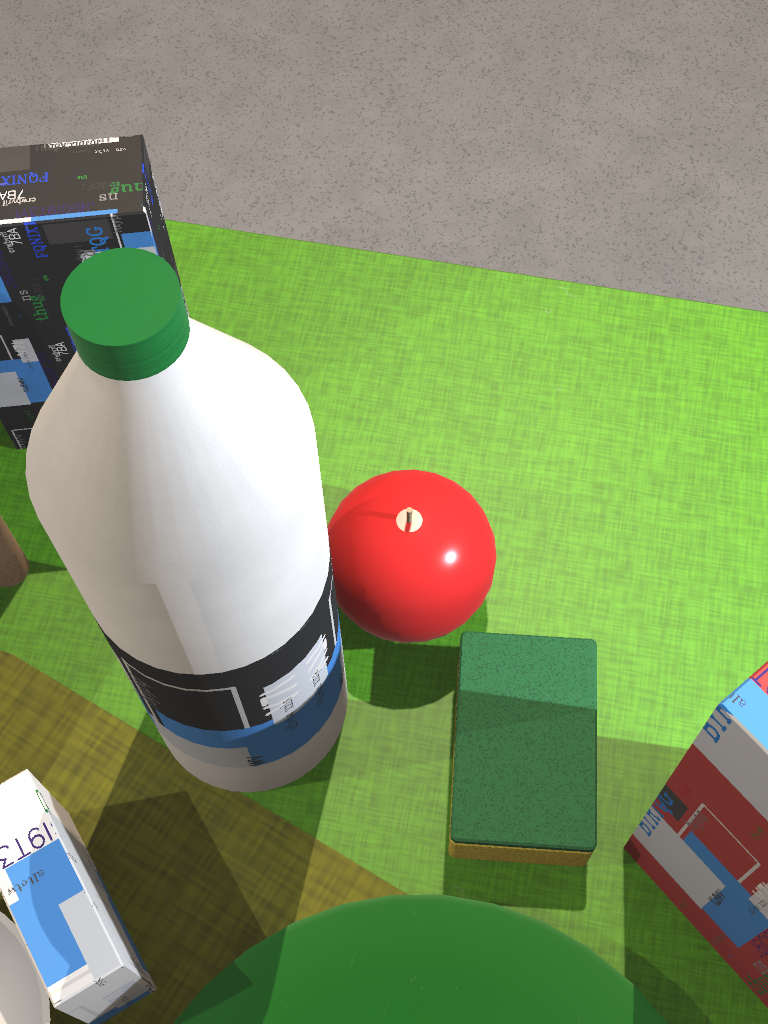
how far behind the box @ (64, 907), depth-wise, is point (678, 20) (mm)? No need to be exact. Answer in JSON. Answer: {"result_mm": 1523}
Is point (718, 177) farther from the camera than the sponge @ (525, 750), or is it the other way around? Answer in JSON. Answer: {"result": "point (718, 177)"}
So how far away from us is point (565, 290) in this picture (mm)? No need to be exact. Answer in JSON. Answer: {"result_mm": 707}
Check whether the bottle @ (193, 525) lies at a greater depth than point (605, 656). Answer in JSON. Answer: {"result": false}
